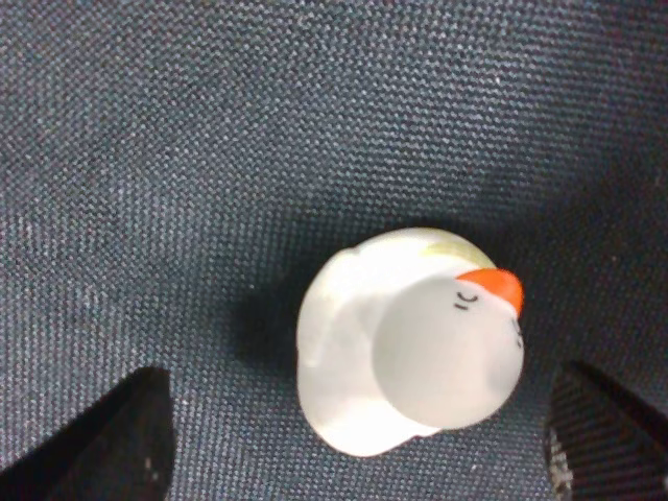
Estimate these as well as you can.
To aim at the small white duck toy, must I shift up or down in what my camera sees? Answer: up
